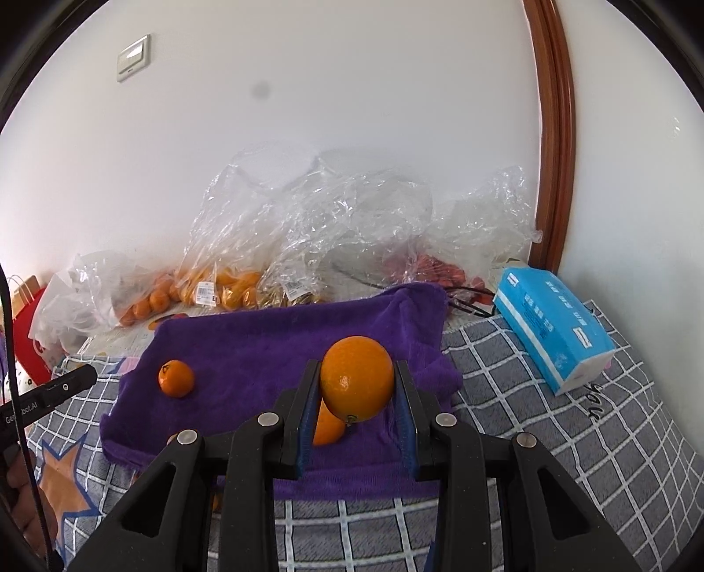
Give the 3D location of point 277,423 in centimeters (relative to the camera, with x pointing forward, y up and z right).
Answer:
(7.3, -3.7, -2.4)

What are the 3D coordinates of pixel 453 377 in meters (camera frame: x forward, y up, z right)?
(0.200, -0.062, 0.076)

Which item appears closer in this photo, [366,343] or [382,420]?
[366,343]

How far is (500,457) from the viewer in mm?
60

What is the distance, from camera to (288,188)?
1.262 ft

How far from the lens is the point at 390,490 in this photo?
15.9 centimetres

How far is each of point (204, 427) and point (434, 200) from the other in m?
0.466

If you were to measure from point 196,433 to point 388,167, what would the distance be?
1.439 ft

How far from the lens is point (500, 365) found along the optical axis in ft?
0.825

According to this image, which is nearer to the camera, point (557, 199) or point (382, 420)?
point (382, 420)

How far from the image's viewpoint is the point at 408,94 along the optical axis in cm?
33.8

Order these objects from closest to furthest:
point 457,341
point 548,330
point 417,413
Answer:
point 417,413, point 548,330, point 457,341

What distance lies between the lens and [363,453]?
19.4 centimetres

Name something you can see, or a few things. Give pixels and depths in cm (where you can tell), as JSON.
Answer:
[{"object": "grey checked cloth", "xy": [550, 444]}, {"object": "blue tissue pack", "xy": [552, 330], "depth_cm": 21.6}]

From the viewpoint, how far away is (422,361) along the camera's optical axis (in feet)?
0.771

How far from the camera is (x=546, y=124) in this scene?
340mm

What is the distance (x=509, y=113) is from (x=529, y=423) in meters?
0.494

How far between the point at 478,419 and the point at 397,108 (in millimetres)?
438
